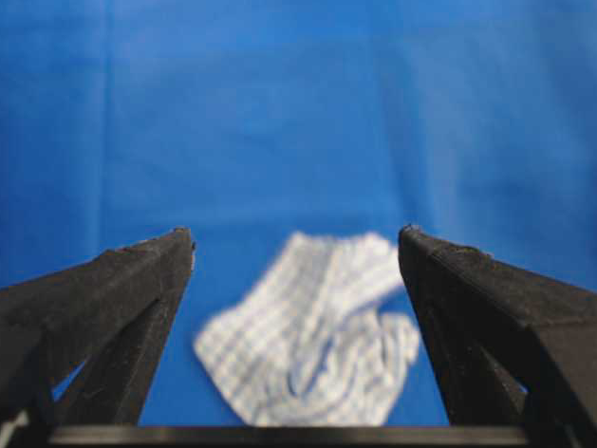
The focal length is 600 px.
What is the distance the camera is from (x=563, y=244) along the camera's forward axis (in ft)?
1.770

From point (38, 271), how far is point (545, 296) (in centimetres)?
53.5

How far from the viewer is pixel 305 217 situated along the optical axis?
0.564 m

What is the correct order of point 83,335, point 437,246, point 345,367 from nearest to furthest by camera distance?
point 83,335 < point 437,246 < point 345,367

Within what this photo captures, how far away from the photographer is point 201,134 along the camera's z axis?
605mm

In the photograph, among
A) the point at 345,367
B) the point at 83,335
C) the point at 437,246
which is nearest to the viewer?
the point at 83,335

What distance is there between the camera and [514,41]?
62.5 cm

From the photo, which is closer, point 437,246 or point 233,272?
point 437,246

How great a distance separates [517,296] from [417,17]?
590 mm

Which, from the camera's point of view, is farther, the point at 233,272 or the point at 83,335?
the point at 233,272

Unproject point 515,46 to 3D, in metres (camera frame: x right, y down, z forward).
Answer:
(0.224, -0.182, 0.622)

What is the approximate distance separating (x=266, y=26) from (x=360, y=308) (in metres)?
0.323

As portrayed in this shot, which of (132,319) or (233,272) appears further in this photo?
(233,272)

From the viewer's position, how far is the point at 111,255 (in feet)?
0.438

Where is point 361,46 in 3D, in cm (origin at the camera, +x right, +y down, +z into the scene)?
(6.6, -18.6, 63.2)

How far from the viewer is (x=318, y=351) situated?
1.666ft

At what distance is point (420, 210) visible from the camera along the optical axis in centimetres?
56.2

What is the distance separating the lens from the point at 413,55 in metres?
0.625

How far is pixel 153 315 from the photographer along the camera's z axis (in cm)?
14.1

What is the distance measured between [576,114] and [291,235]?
11.89 inches

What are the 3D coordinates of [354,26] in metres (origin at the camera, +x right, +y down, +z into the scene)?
(0.059, -0.210, 0.641)

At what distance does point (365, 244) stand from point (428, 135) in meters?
0.130

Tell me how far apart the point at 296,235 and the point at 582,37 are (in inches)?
14.29
